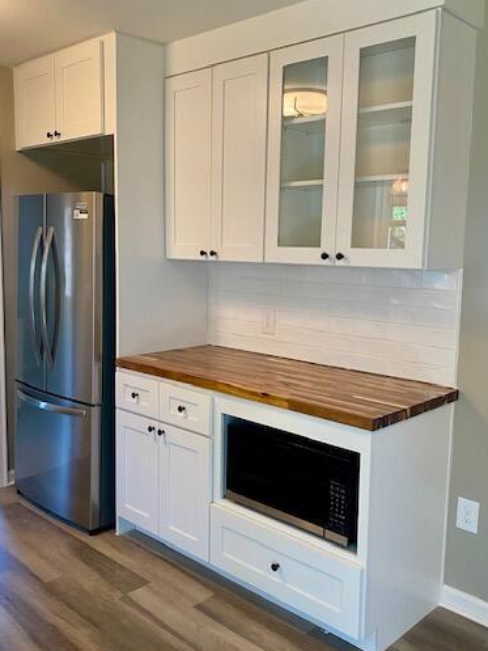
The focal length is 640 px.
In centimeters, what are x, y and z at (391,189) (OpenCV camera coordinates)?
(57, -52, 251)

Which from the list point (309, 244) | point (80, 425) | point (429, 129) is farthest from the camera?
point (80, 425)

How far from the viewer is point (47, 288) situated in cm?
334

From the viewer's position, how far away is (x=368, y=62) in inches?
100

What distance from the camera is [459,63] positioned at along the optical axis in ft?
8.03

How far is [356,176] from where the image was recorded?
2589mm

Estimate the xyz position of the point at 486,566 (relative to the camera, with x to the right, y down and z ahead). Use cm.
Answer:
(98, 98, 264)

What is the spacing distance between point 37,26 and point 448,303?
2.25m

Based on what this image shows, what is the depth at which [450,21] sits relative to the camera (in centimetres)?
236

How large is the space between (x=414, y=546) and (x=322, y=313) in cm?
112

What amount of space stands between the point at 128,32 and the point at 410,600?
281 cm

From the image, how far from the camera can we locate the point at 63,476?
340 cm

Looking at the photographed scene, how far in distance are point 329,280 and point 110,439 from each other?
138 centimetres

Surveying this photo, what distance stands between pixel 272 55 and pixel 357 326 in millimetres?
1253

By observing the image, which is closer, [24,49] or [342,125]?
[342,125]

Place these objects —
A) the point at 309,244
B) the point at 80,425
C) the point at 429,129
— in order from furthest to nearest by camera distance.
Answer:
the point at 80,425 → the point at 309,244 → the point at 429,129

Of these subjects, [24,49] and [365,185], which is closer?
[365,185]

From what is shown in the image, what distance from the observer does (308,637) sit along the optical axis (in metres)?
2.53

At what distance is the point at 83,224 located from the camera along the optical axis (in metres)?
3.14

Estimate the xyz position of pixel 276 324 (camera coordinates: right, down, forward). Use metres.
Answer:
(0.17, -0.01, 3.31)

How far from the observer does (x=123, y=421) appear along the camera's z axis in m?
3.20

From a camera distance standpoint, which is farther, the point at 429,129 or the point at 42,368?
the point at 42,368

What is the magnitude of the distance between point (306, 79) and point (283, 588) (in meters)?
2.09
